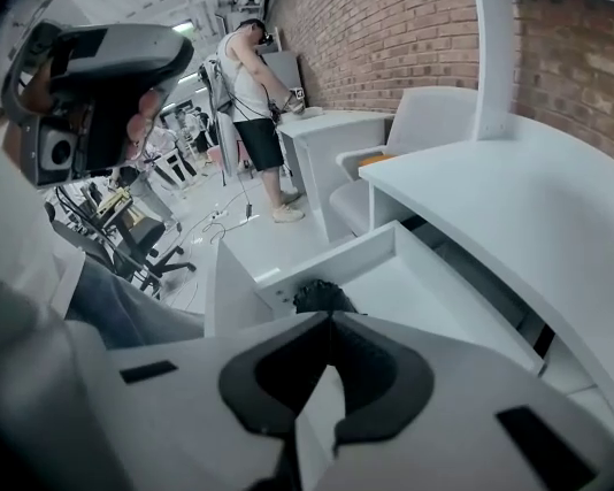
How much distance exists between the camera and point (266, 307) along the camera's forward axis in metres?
0.315

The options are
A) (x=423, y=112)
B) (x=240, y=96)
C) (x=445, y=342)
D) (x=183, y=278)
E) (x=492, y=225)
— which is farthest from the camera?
(x=183, y=278)

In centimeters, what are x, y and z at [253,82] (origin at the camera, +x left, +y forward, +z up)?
(36.4, 80.7, 98.4)

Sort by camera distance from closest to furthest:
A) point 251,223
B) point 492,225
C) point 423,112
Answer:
1. point 492,225
2. point 423,112
3. point 251,223

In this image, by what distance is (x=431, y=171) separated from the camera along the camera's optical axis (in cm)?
20.1

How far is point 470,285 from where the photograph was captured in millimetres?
189

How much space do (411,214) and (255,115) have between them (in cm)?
116.3

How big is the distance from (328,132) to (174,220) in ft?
7.735

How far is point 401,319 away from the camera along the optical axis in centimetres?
26.4

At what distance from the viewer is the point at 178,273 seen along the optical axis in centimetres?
142.4

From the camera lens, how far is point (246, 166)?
293.3 cm

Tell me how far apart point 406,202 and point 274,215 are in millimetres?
1462

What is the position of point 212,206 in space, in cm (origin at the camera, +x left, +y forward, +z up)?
(126.8, 218.4, 49.5)

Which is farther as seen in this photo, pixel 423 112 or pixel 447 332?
pixel 423 112

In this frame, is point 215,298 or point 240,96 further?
point 240,96

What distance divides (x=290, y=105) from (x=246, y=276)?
3.747 feet

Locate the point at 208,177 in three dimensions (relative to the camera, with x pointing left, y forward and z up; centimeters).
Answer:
(203.6, 323.3, 133.2)

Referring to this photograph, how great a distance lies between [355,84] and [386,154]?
662mm

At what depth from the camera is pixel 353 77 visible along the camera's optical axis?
2.855 ft

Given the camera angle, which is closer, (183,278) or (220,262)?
(220,262)

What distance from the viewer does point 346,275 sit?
343 millimetres

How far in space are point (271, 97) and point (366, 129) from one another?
66.1cm

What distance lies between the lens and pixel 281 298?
0.327m
